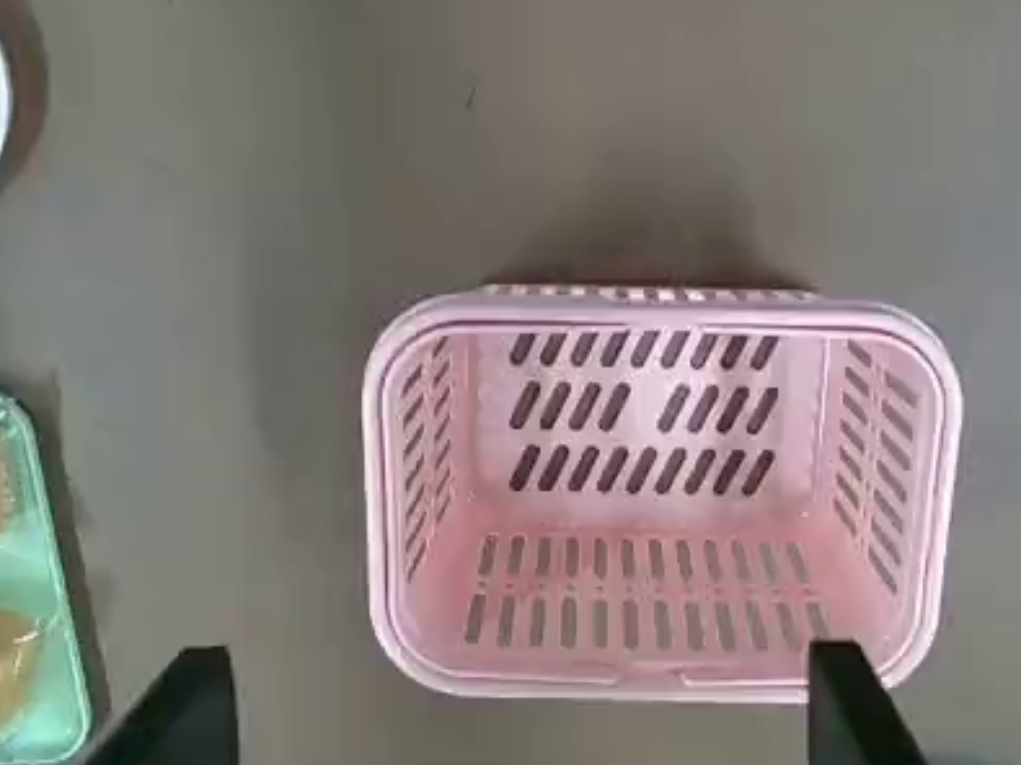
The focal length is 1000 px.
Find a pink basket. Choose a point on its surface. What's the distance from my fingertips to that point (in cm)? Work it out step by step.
Where the fingertips would meet: pixel (529, 650), depth ~ 15.6 cm
Pink basket: pixel (642, 489), depth ~ 63.0 cm
Ahead = object depth - fingertip depth = 63.0 - 15.6 = 47.4 cm
Right of the fingertips ~ 4.5 cm
Down from the fingertips ~ 6.5 cm
Total distance = sqrt(ahead**2 + right**2 + down**2) = sqrt(47.4**2 + 4.5**2 + 6.5**2) = 48.1 cm
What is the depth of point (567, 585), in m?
0.57
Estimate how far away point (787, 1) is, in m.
0.56
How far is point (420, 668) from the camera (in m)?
0.49
